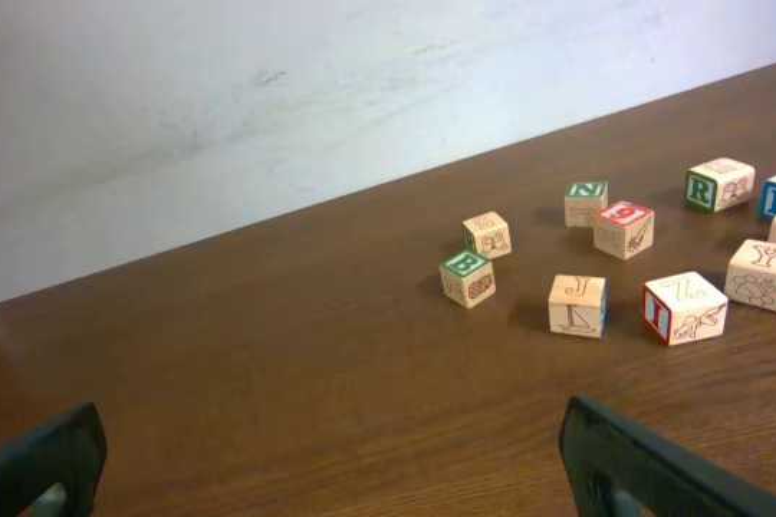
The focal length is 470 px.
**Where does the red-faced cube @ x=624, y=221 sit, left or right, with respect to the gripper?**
right

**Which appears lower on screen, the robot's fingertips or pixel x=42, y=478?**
pixel x=42, y=478

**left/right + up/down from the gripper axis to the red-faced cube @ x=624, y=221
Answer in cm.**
21.8 cm right, then 5.6 cm down

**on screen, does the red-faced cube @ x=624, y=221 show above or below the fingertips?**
above

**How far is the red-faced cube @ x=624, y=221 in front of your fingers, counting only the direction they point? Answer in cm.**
25.7 cm

